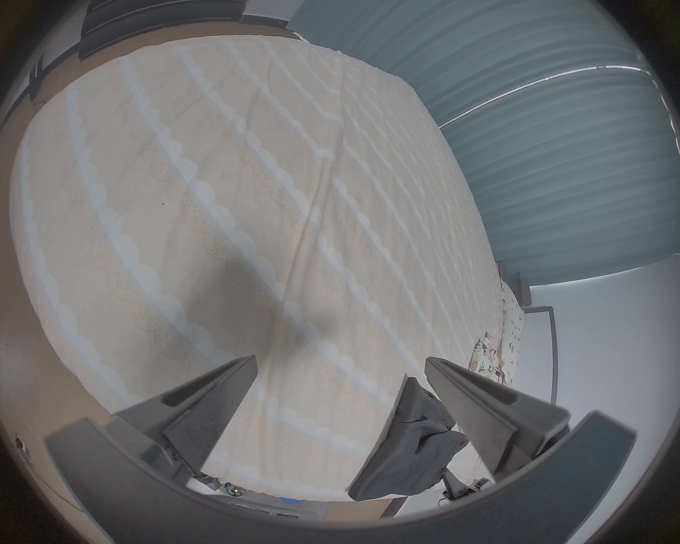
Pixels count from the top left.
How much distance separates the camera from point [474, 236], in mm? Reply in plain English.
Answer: Relative to the camera, point [474, 236] sits at a depth of 698mm.
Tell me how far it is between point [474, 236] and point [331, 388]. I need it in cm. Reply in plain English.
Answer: A straight line from point [474, 236] to point [331, 388] would be 85.3cm long.
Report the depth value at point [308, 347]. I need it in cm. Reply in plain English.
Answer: The distance from the camera to point [308, 347] is 16.4cm.
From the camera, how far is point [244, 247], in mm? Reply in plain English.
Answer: The range from the camera to point [244, 247] is 141mm.
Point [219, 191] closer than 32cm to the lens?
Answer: Yep
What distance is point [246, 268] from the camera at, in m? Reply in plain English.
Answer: Point [246, 268] appears at a camera distance of 0.140m.
